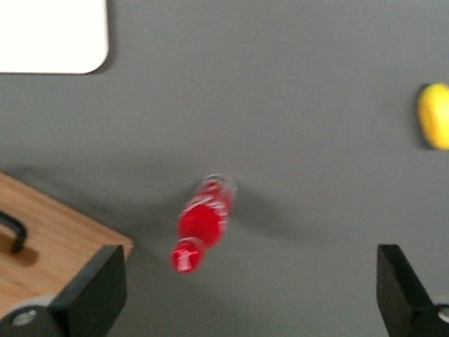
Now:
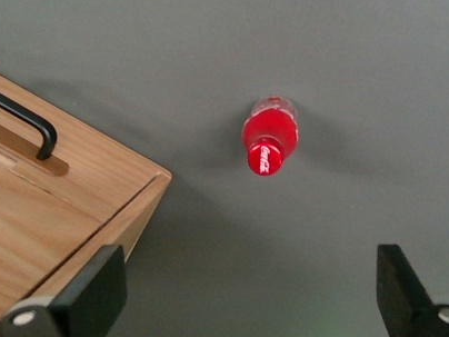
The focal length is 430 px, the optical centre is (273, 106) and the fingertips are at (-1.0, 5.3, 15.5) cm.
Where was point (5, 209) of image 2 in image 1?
out of view
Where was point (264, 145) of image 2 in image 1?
[185, 248]
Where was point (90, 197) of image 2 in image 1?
[56, 283]
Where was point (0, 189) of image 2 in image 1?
out of view
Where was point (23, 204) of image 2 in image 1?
out of view
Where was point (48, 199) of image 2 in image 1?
[18, 292]
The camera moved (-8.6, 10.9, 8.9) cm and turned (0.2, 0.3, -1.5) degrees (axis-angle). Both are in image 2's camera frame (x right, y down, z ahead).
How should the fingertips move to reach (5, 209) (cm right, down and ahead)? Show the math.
Same point in image 1: out of view, so can't triangulate
Depth by eye ≈ 30.4 cm
Right of the camera ≈ -19.2 cm
Down from the camera ≈ 7.4 cm
Offset = (right, down, depth) − fingertips = (-19.2, 7.4, 30.4) − (-1.0, 5.3, 15.5) = (-18.2, 2.1, 14.9) cm
Is that point where the fingertips would close? no
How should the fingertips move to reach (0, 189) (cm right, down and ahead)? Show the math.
Same point in image 1: out of view, so can't triangulate
Depth by eye ≈ 32.0 cm
Right of the camera ≈ -20.5 cm
Down from the camera ≈ 6.3 cm
Offset = (right, down, depth) − fingertips = (-20.5, 6.3, 32.0) − (-1.0, 5.3, 15.5) = (-19.5, 1.0, 16.5) cm
Is that point where the fingertips would close? no
